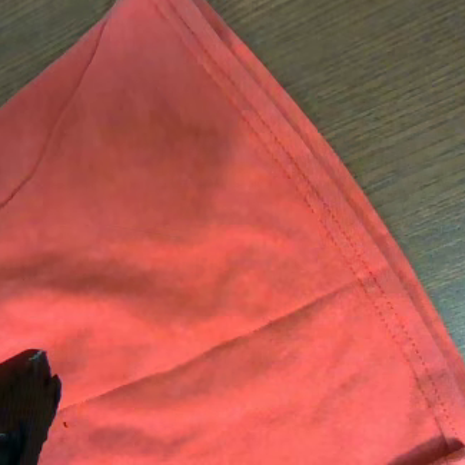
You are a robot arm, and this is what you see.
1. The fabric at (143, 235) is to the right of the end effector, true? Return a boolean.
False
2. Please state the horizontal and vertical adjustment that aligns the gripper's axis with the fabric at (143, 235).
Left 57 mm, down 28 mm.
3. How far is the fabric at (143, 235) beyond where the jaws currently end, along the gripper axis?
114 mm.
